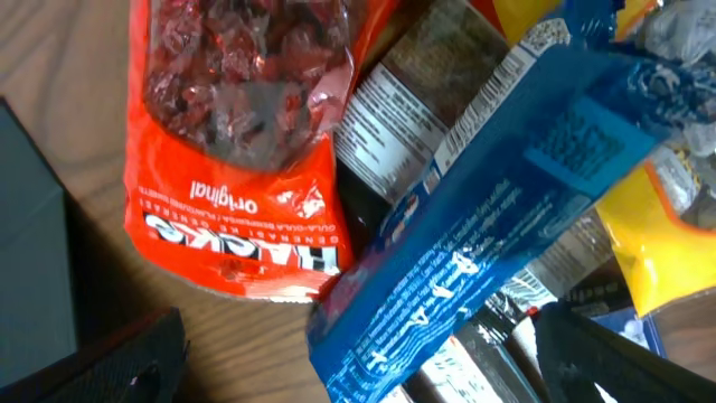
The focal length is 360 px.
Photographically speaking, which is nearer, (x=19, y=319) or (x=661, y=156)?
(x=661, y=156)

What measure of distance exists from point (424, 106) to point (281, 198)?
0.063m

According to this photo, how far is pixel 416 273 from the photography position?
0.111 metres

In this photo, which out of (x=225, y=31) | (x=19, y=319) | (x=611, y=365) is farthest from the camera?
(x=19, y=319)

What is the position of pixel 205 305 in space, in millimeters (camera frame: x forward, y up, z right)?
(213, -62, -88)

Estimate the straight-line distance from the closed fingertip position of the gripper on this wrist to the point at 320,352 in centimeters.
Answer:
6.5

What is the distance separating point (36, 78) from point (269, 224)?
0.179 meters

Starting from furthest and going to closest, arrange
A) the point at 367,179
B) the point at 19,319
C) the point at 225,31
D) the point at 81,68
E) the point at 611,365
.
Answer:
1. the point at 19,319
2. the point at 81,68
3. the point at 367,179
4. the point at 225,31
5. the point at 611,365

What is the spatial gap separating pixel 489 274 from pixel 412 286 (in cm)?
2.4

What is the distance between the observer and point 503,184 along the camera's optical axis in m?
0.091

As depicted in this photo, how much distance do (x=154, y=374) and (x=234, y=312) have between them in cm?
13.0

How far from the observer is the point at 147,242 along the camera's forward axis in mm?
172

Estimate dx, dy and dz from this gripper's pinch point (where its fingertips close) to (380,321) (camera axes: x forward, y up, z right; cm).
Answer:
(3.0, -0.7, 0.9)

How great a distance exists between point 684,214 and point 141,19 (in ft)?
0.627

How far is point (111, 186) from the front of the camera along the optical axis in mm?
210

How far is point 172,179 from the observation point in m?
0.143

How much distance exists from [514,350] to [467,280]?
79mm

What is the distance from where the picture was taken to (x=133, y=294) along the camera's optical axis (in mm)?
228

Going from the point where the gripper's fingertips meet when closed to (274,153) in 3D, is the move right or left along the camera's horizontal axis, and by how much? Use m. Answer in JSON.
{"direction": "left", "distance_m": 0.029}

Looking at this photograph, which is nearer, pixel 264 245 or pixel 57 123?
pixel 264 245

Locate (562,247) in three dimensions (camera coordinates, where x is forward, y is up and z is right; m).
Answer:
(0.128, -0.017, 0.074)

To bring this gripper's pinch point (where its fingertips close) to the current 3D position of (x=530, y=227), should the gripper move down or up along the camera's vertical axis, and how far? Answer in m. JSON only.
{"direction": "up", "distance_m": 0.028}

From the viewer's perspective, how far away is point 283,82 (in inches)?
4.98

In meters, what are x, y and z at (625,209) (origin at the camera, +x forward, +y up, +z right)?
(0.110, -0.003, 0.083)

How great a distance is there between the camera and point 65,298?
0.657 feet

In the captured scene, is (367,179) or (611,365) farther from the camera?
(367,179)

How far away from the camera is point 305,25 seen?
4.80 inches
